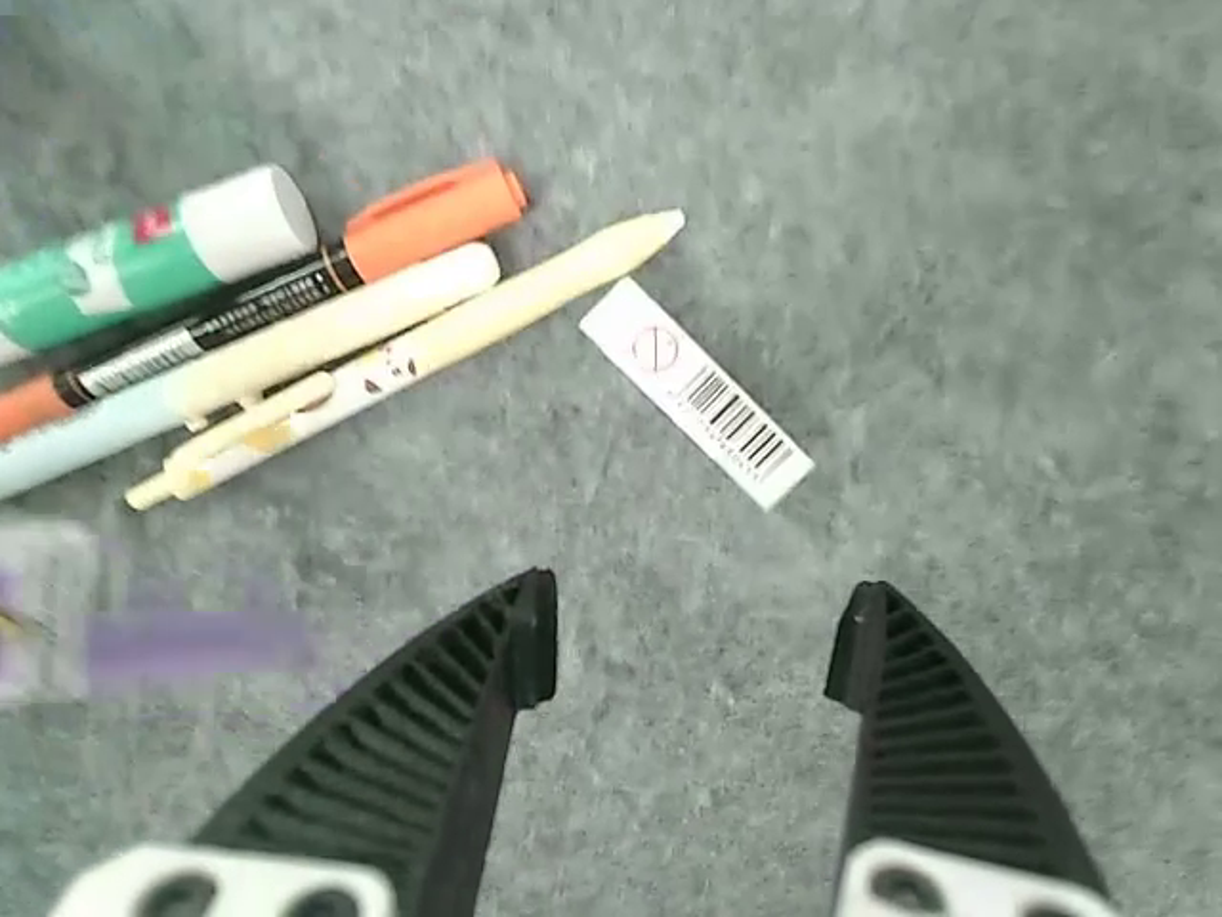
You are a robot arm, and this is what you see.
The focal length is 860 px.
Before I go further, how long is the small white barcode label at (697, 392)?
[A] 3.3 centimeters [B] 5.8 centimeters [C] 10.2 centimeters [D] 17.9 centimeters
B
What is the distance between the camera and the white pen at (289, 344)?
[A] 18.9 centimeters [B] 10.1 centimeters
A
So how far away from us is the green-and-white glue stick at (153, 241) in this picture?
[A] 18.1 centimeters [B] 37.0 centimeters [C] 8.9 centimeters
A
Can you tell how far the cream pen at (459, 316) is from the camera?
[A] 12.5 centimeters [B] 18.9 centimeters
B
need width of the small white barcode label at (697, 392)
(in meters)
0.016 meters
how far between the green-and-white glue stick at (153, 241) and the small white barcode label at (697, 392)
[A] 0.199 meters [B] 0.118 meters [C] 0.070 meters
B
